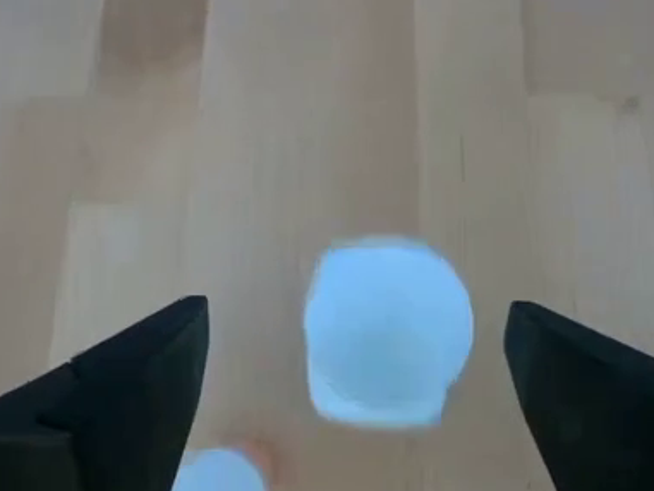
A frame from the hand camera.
<question>in gripper frame, up/down to the white medicine bottle located at [387, 333]? Roughly is fine.</question>
<answer>Seen from the wrist camera, the white medicine bottle located at [387, 333] sits off the gripper axis vertically, at 1 cm down.</answer>
<question>Please tell me the depth of the white medicine bottle located at [387, 333] as seen from the camera. Roughly is fine.</question>
<answer>From the lens, the white medicine bottle located at [387, 333] is about 13 cm away.</answer>
